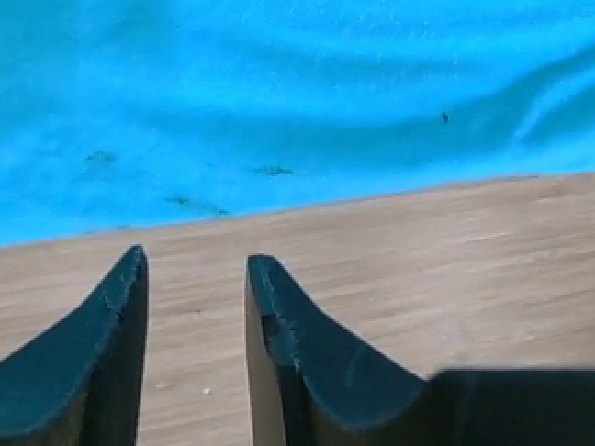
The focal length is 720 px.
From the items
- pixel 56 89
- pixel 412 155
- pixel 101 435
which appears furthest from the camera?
pixel 412 155

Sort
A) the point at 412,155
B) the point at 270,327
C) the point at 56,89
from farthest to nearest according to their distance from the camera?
1. the point at 412,155
2. the point at 56,89
3. the point at 270,327

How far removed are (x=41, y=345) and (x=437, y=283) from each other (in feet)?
0.742

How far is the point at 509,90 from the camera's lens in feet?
0.781

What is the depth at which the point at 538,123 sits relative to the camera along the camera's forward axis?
0.789 ft

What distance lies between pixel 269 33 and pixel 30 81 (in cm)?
6.6

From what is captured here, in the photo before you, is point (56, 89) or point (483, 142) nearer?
point (56, 89)

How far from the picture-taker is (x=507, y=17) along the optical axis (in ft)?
0.729

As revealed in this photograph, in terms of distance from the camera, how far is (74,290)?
23.4 cm

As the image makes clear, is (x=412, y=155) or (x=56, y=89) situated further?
(x=412, y=155)

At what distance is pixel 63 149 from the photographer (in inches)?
7.53

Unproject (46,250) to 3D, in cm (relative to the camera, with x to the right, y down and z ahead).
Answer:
(-7.9, 0.9, 22.0)

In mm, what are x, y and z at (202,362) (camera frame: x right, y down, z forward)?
(-37, 53, 279)

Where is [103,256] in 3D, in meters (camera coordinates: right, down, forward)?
(-0.063, 0.011, 0.229)

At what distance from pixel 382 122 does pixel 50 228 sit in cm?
10.6

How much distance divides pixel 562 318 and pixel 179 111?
228 millimetres

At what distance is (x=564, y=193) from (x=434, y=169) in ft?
0.275

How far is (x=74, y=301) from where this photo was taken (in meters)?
0.237

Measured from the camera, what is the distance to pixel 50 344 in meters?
0.093

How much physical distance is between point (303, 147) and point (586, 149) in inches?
3.76

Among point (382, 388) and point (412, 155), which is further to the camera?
point (412, 155)

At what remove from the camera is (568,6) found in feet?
0.749

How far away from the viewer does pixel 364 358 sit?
0.091 m
